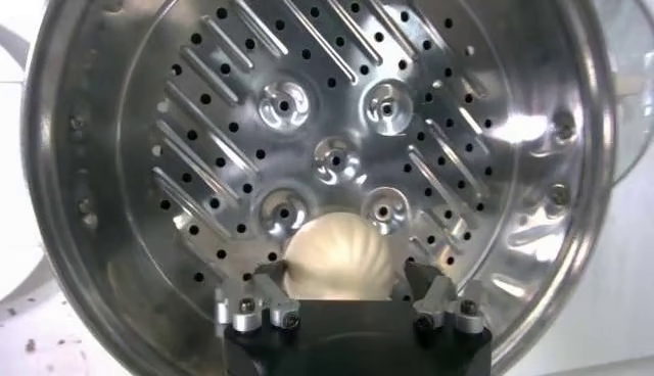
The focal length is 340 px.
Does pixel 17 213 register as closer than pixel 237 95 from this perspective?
No

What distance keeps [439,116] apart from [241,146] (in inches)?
5.78

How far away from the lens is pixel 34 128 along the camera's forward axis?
147mm

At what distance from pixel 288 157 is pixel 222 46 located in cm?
8.4

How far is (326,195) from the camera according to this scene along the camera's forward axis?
24.8cm

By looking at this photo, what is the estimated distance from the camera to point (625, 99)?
44.5 centimetres

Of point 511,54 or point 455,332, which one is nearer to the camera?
point 455,332

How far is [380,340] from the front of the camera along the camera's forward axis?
136 mm

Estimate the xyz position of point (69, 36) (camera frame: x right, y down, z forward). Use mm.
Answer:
(-117, -70, 151)

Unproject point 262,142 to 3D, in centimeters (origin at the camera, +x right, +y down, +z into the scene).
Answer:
(-4.7, -3.4, 23.4)

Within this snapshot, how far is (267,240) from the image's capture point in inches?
9.83

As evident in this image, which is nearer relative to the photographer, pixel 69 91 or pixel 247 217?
pixel 69 91

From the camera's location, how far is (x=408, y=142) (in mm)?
253

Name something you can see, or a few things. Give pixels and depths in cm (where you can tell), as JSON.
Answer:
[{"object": "perforated tray", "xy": [337, 123], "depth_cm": 24.1}, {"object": "baozi", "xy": [337, 257]}]

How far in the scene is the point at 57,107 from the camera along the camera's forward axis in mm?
153

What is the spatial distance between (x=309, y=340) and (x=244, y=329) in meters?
0.027

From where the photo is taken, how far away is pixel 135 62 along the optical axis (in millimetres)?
199

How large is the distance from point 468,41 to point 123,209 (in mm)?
258
